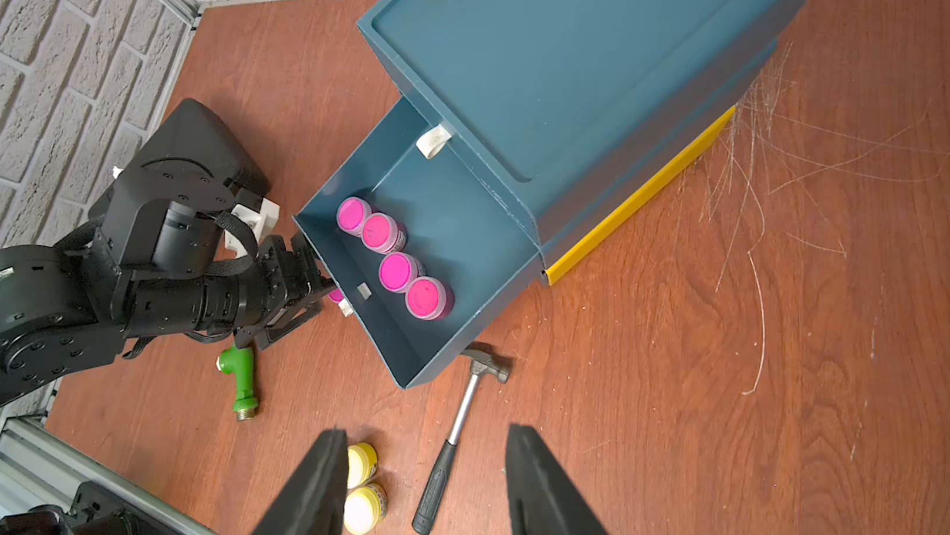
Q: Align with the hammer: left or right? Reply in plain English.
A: For the hammer, it's right.
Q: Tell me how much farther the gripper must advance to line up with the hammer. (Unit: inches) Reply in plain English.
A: Estimated 8.9 inches.
